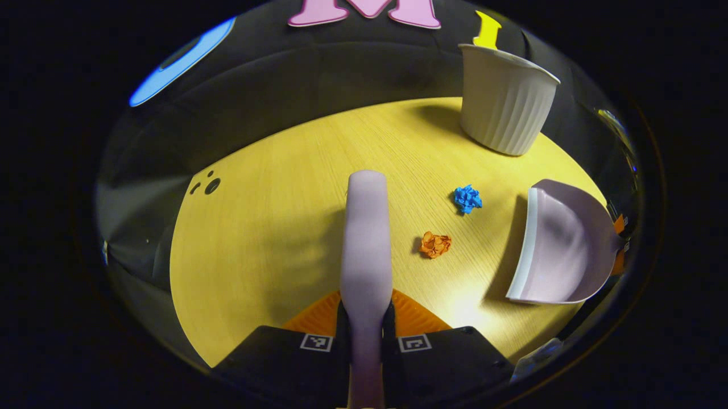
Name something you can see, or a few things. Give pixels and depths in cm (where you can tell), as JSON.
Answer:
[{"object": "counter", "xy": [273, 227], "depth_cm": 24.7}, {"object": "blue scrap", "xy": [467, 199], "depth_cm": 22.0}, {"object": "broom", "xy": [367, 238], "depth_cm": 12.4}, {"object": "bin", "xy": [503, 102]}, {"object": "orange scrap", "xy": [435, 244], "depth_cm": 18.7}]

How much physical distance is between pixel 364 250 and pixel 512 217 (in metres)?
0.254

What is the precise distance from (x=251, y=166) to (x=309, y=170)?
0.161 meters

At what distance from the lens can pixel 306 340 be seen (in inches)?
2.43

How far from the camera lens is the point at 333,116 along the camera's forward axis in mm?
429

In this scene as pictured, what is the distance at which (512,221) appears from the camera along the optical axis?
21.3cm

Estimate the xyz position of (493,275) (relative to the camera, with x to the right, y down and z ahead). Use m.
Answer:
(0.168, 0.097, 0.175)

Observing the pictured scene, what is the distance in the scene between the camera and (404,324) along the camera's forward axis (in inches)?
3.36

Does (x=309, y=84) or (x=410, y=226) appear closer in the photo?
(x=410, y=226)

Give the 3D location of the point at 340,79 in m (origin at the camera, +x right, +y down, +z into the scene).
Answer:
(-0.053, -0.338, 0.318)

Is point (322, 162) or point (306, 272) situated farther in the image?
point (322, 162)

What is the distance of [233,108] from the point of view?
0.865 feet

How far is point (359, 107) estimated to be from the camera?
43.8 centimetres

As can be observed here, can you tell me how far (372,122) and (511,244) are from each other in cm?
40.2

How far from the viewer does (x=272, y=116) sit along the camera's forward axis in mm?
344

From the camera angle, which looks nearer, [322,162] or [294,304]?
[294,304]

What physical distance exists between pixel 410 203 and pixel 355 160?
0.442 feet

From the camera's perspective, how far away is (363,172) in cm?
15.6
